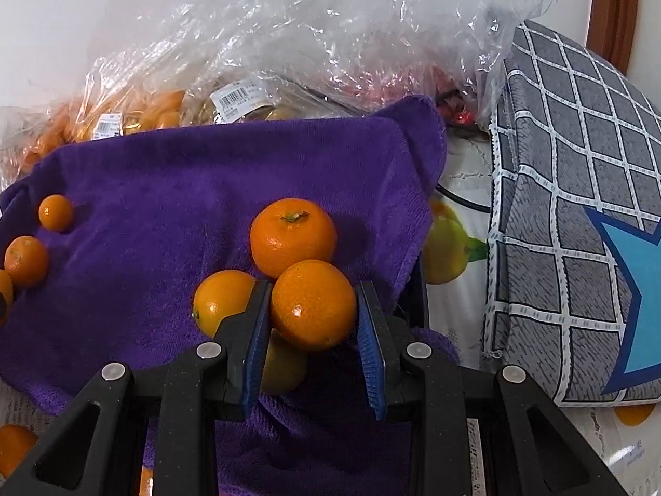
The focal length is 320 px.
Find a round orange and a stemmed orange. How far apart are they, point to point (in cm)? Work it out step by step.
Round orange: pixel (313, 305), depth ≈ 9.9 cm
Stemmed orange: pixel (293, 237), depth ≈ 14.4 cm
Offset in the image plane ≈ 2.0 cm
Depth offset = 14.4 - 9.9 = 4.5 cm
Straight-line distance = sqrt(offset in the image plane^2 + depth offset^2) = sqrt(2.0^2 + 4.5^2) = 4.9 cm
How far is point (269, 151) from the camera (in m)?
0.222
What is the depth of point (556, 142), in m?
0.163
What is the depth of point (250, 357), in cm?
7.7
